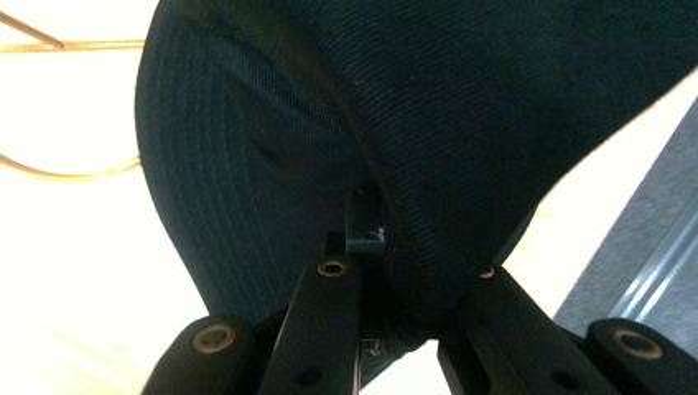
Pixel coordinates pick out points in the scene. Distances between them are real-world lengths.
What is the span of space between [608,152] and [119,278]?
0.34 m

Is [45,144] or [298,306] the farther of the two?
[45,144]

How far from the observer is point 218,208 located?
0.16 meters

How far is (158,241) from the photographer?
0.23 meters

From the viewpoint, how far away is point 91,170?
219 millimetres

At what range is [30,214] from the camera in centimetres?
21.8

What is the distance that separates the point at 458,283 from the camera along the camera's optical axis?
0.08 m

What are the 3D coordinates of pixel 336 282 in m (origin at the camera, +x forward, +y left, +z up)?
(0.073, 0.002, -0.017)

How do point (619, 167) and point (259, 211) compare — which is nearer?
point (259, 211)

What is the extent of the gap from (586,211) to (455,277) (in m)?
0.23

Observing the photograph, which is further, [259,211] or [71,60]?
[71,60]

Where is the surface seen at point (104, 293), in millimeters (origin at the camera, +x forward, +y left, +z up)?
(226, 155, -61)

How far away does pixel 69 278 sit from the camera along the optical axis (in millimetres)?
224

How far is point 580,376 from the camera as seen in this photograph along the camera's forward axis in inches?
1.97

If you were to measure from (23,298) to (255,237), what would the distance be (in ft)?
0.58

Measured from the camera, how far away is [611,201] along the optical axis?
25.3cm

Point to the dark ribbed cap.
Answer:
[428, 106]

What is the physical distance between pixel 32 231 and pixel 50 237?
1.1 cm
